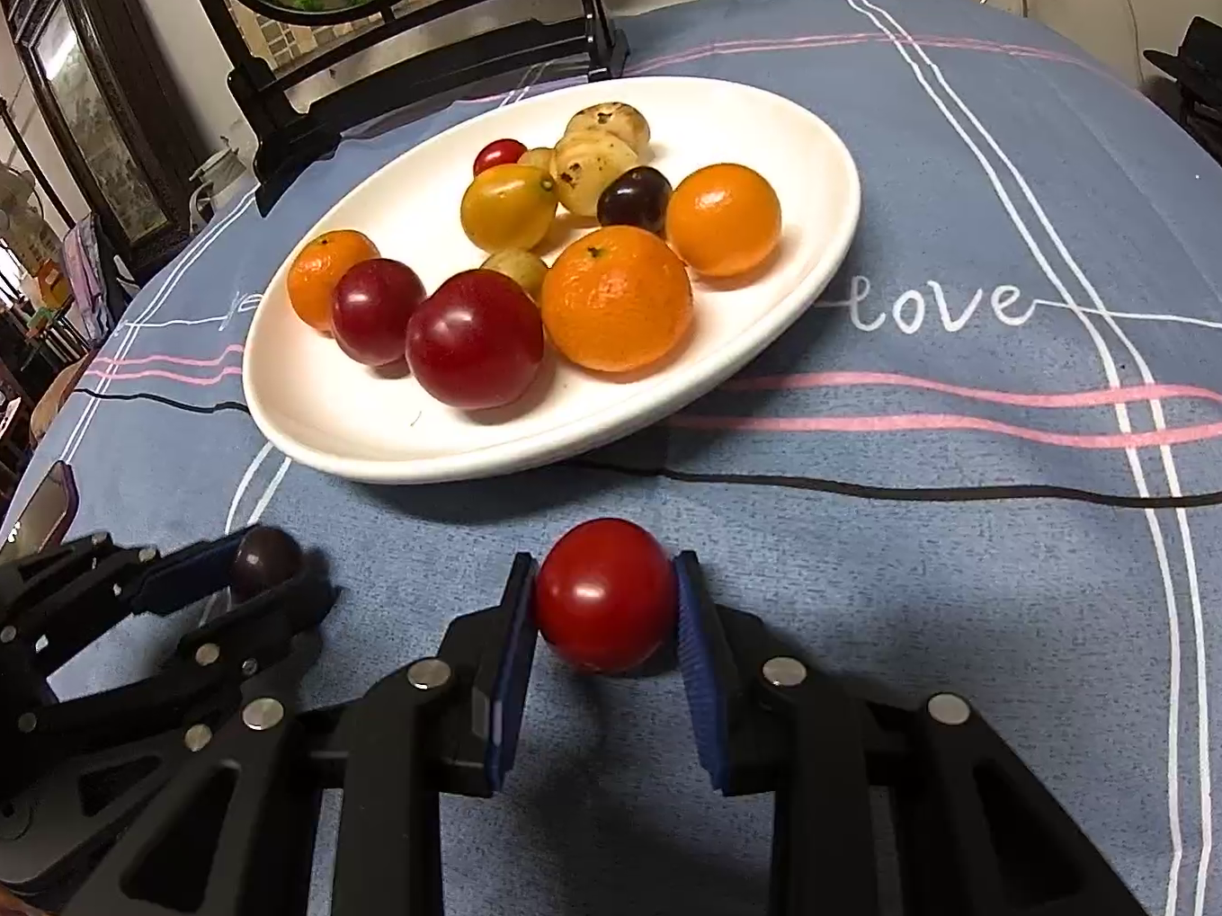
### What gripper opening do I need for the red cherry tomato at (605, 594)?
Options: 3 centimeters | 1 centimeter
3 centimeters

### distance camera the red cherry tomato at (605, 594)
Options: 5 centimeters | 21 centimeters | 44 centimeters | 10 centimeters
10 centimeters

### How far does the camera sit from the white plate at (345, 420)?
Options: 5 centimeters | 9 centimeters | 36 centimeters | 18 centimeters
18 centimeters

